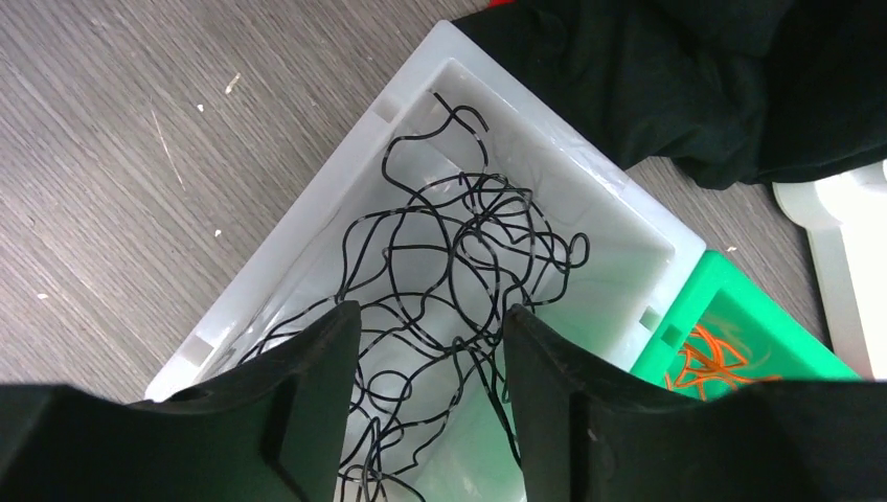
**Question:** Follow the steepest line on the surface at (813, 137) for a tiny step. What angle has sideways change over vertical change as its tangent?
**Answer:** 3°

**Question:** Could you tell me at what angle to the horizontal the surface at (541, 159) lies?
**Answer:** 81°

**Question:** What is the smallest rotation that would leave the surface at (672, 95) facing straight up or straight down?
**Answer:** 2°

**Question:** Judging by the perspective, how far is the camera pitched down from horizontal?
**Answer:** 78°

